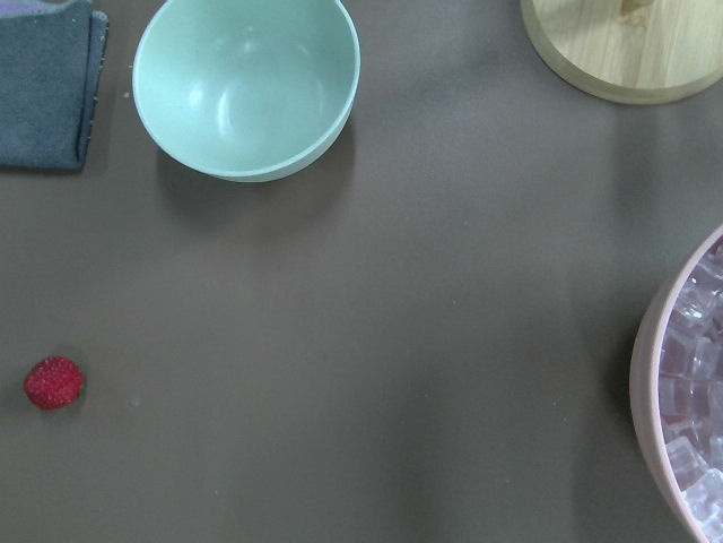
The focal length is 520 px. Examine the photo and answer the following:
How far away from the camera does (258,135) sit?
348 millimetres

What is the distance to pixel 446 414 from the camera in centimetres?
31.5

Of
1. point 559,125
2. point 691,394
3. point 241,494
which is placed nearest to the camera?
point 691,394

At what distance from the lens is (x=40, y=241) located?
35.6 centimetres

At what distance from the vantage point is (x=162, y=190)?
35.5cm

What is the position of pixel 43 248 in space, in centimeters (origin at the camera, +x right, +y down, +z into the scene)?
(-21.8, -1.5, 35.5)

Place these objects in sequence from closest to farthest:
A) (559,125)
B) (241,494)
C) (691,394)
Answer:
(691,394)
(241,494)
(559,125)

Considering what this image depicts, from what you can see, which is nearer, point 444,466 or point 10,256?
point 444,466

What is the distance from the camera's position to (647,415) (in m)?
0.219

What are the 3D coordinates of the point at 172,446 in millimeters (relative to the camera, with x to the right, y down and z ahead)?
(-119, 110, 326)

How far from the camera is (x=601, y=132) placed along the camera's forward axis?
1.101ft

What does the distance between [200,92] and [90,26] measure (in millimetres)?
105

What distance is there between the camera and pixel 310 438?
0.319 metres

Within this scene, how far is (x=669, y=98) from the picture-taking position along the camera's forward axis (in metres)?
0.332

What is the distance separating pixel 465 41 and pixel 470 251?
0.145 meters

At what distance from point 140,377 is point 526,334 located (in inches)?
9.63

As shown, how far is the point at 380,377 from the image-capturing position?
1.056 ft

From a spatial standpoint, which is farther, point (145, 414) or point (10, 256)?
point (10, 256)

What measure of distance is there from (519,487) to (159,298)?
0.252 m

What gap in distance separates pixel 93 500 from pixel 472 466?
0.235 m

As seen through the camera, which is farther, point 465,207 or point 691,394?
point 465,207

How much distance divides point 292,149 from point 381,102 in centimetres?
6.9

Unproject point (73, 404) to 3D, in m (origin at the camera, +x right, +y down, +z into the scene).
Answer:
(-0.186, 0.086, 0.335)
